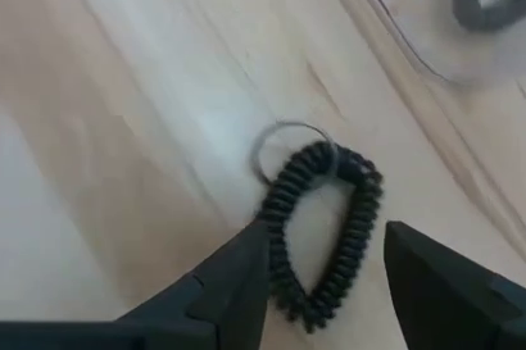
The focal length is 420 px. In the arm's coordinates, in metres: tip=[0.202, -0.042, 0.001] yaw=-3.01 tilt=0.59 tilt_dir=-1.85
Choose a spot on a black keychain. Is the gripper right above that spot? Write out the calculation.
Black keychain: pixel (322, 235)
Where the gripper would land: (307, 235)
Error right in the image: about 0.005 m
Error up in the image: about 0.000 m
Image right, in the arm's axes = (cos(yaw), sin(yaw)) = (cos(-3.01), sin(-3.01)) = (-0.991, -0.131)
Image up, in the arm's axes = (-sin(yaw), cos(yaw)) = (0.131, -0.991)
Move = error right * image right + error up * image up = 0.005 * (-0.991, -0.131) + 0.000 * (0.131, -0.991) = (-0.005, -0.001) m
Target = tip + move = (0.202, -0.042) + (-0.005, -0.001) = (0.197, -0.043) m
Length of the move = sqrt((-0.005)^2 + (-0.001)^2) = 0.005 m
Lined up (within 0.02 m)? 0.005 < 0.02, so yes
